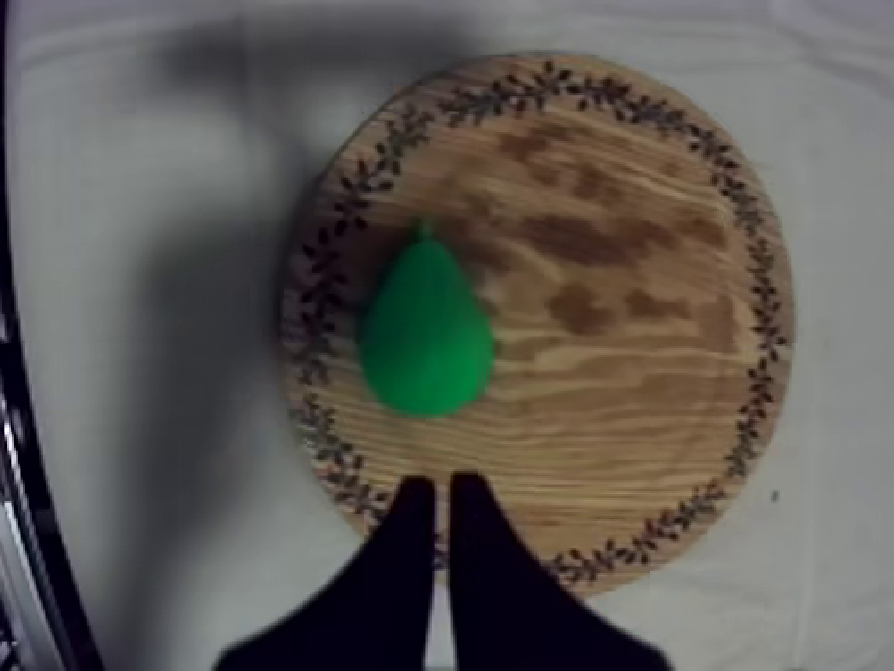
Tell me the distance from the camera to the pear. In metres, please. 0.301 m
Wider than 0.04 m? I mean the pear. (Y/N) Y
